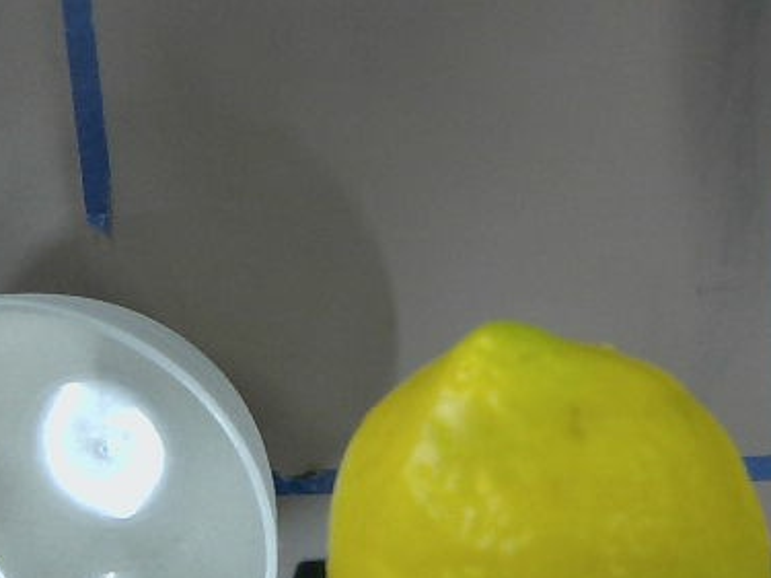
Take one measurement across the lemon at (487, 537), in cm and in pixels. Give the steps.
Actual span: about 6.6 cm
Edges: (332, 537), (767, 537)
Span in pixels = 767 - 332 = 435 px
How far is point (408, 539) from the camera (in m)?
0.135
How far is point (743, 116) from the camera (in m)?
0.323
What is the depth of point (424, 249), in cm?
33.4
